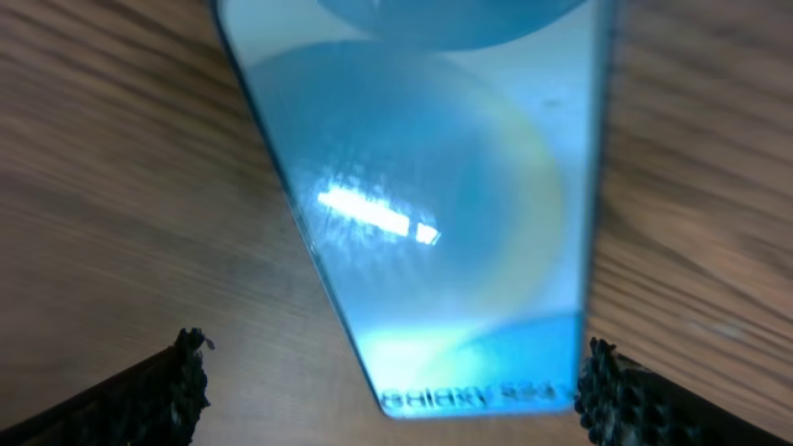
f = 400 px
Input: After a 1.1 cm push forward along its pointing axis, is the end effector still shy of the phone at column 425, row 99?
Output: yes
Input: For alignment with the phone, how should the TCP move sideways and vertically in the tool frame? Measure in centimeters.
Output: 0.7 cm to the right; 5.7 cm up
